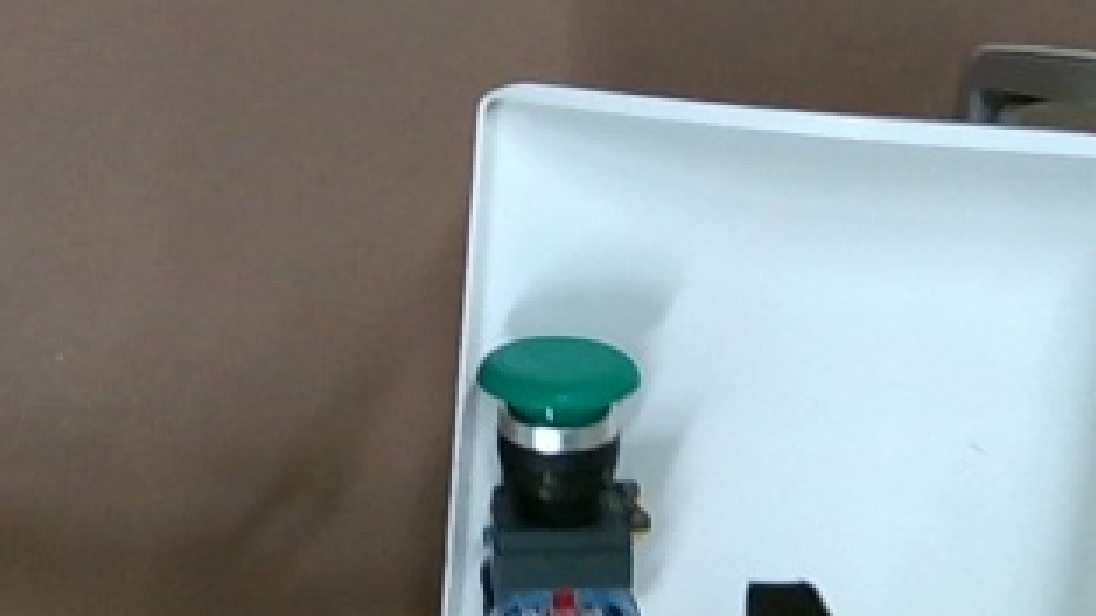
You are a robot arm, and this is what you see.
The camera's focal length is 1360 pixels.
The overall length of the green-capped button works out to 3.8 centimeters.
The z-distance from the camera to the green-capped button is 31.6 centimeters.
